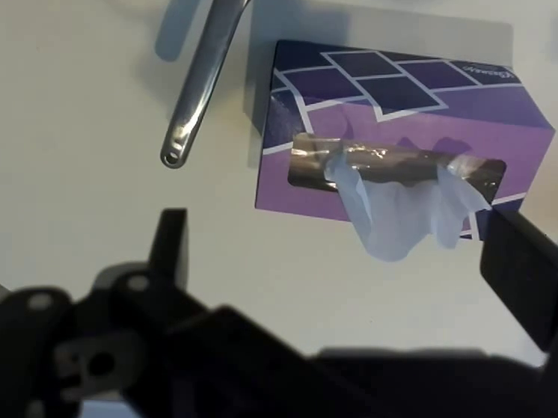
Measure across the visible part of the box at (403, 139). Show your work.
Physical span ~ 22.5 cm
Endpoints: (266, 124), (543, 156)
Apparent span = sqrt((543 - 266)**2 + (156 - 124)**2) = 279 px
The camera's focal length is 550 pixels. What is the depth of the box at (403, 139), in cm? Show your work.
Distance = focal length * physical span / apparent span = 550 * 22.5 / 279 = 44.4 cm
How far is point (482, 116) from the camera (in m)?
0.44
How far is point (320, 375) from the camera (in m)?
0.08
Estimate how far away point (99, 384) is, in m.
0.11
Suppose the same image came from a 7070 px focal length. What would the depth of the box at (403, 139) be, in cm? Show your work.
Distance = focal length * physical span / apparent span = 7070 * 22.5 / 279 = 570.2 cm
